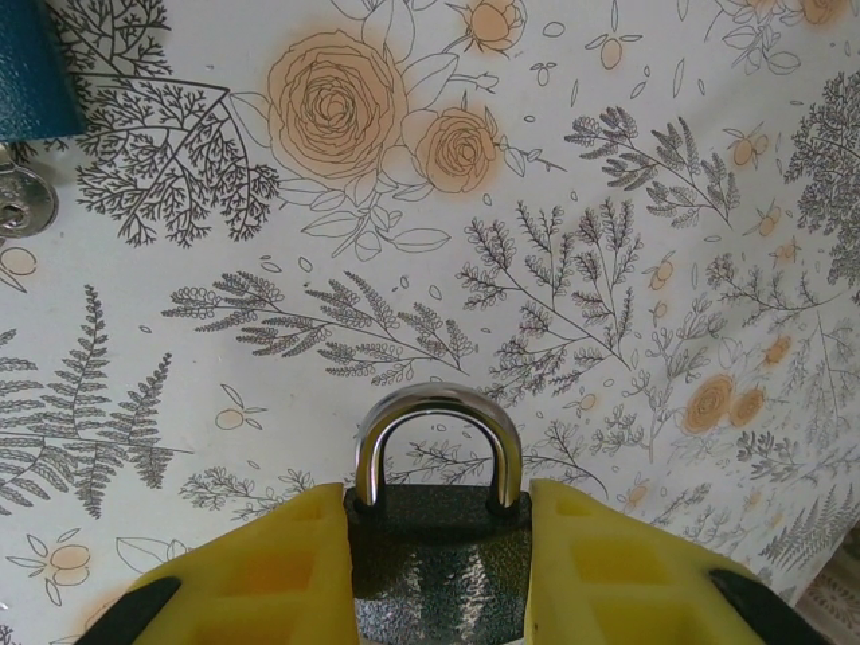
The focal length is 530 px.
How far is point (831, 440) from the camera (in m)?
0.40
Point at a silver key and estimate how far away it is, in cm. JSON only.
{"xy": [28, 198], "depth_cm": 12.0}
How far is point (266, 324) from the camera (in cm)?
16.5
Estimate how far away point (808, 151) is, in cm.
24.5
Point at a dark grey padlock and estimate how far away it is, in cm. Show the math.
Position in the image: (440, 551)
Endpoints: (347, 513), (530, 513)
Size in pixels = 530 - 347 = 183 px
Actual size ≈ 2.9 cm
Distance from the camera = focal length * actual size / size in pixels = 530 * 2.9 / 183 = 8.4 cm
